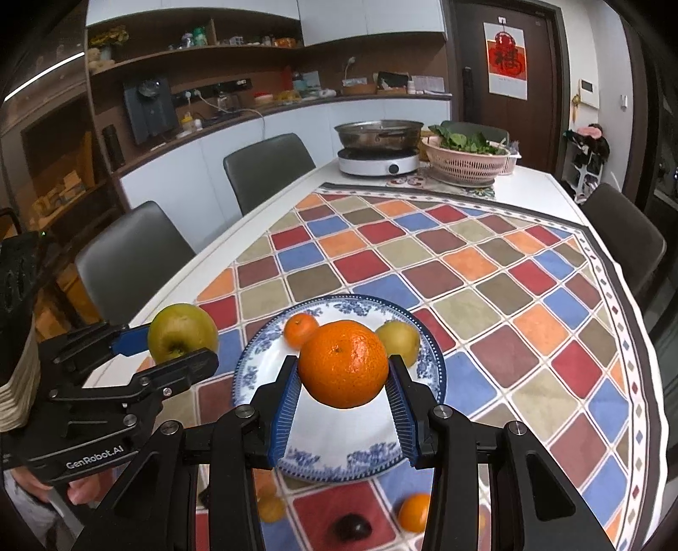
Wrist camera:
Operator: Could you estimate how far the spot at pixel <496, 170> is from the camera? Tell me briefly.
Robot: 20.3 in or so.
Operator: What's the depth to the spot at pixel <307, 129>? Tell me briefly.
Robot: Maybe 56.0 in.
Operator: What is the true 3D distance from the spot at pixel <251, 320> to the spot at pixel <307, 129>? Tell me briefly.
Robot: Somewhere around 60.4 in.
Operator: Estimate depth: the spot at pixel <251, 320>. Tell me briefly.
Robot: Maybe 13.0 in.
Operator: What's the range from the camera to the spot at pixel <533, 416>? Tell me briefly.
Robot: 7.3 in.
Operator: Please report the distance between the lens and the spot at pixel <301, 129>. Tell me briefly.
Robot: Depth: 54.3 in.
Operator: please estimate depth for the spot at pixel <185, 133>
Tell me briefly.
Robot: 39.5 in, roughly.
